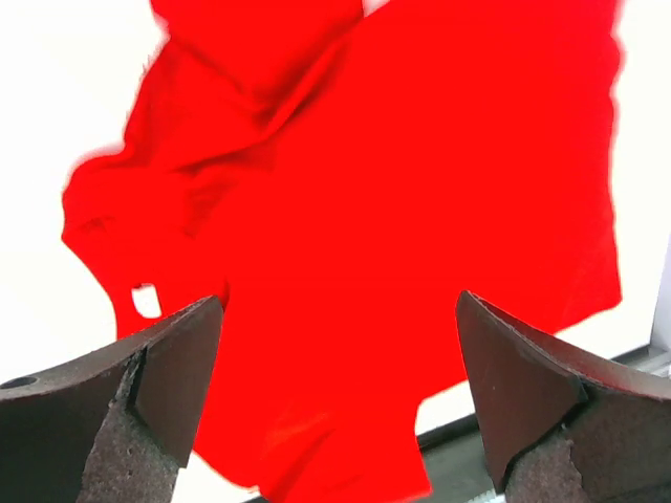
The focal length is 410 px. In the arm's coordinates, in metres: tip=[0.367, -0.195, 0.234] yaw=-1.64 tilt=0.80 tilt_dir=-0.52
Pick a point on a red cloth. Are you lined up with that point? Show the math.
Red cloth: at (327, 168)
Spot straight below the gripper: (232, 233)
Offset right in the picture: about 0.080 m
Offset up in the picture: about 0.054 m
Picture right, in the arm's axes = (cos(yaw), sin(yaw)) = (cos(-1.64), sin(-1.64)) = (-0.069, -0.998)
Picture up, in the arm's axes = (-sin(yaw), cos(yaw)) = (0.998, -0.069)
Move = offset right * picture right + offset up * picture up = 0.080 * (-0.069, -0.998) + 0.054 * (0.998, -0.069) = (0.048, -0.084) m
Goal = tip + move = (0.367, -0.195) + (0.048, -0.084) = (0.415, -0.279) m
Distance to move = sqrt(0.048^2 + (-0.084)^2) = 0.097 m
Lined up (within 0.02 m)? 0.097 >= 0.02, so no
